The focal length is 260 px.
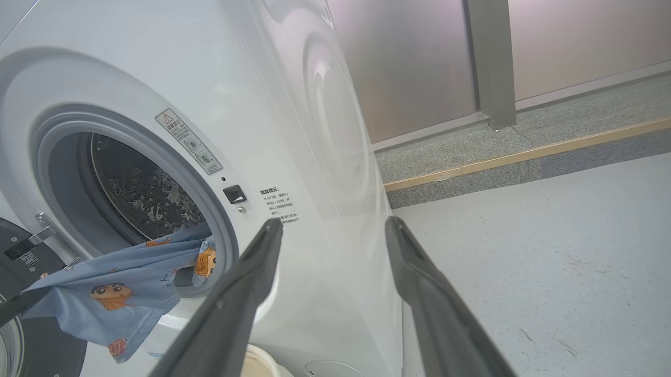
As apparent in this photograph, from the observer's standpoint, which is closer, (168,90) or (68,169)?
(168,90)

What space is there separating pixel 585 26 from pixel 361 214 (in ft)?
3.72

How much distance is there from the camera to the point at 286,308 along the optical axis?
378 millimetres

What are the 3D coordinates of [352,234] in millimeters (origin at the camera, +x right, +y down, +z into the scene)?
(28, 70, 383)

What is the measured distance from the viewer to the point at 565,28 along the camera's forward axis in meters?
0.88

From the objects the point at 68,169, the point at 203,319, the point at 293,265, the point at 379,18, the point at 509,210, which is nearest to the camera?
the point at 203,319

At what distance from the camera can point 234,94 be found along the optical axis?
0.24 metres

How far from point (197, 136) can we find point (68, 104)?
0.585 feet

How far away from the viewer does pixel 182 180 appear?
0.31 meters

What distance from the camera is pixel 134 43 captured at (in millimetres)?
232

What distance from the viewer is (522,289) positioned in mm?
560

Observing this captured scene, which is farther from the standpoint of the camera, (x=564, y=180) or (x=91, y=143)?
(x=564, y=180)

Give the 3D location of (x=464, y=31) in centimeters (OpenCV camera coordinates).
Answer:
(48.8, -57.9, 93.7)

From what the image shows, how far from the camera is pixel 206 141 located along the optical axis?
27.7 centimetres

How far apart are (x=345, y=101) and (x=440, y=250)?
51.4cm

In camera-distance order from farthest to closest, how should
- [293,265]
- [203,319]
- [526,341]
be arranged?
1. [526,341]
2. [293,265]
3. [203,319]

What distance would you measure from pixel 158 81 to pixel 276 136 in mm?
124

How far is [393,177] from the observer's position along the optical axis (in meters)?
0.98

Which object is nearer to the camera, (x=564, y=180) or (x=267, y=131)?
(x=267, y=131)

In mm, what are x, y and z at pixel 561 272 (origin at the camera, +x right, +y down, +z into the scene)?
(510, 190, 556)

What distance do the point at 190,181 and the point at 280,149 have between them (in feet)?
0.46

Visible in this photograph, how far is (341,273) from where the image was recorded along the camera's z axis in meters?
0.33

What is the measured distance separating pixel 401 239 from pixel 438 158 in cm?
97.6
